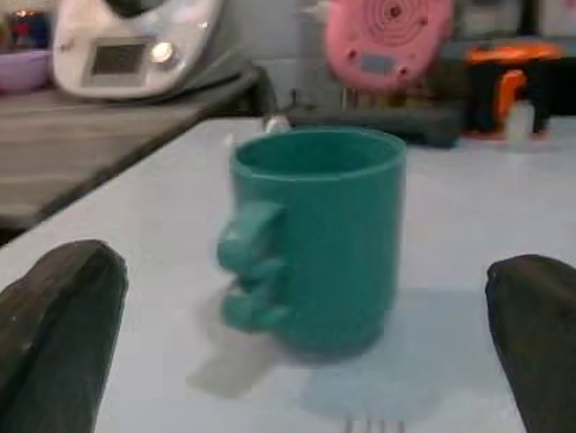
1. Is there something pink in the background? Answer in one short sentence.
Yes, there is a pink object in the background.
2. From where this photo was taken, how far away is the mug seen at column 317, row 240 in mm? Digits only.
222
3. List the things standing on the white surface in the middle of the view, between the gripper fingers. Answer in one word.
Mug
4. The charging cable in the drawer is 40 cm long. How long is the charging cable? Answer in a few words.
40 cm long
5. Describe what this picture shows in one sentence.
A green mug stands on a white surface between two dark gripper fingers, with a white appliance, a pink object and an orange and black object behind it.
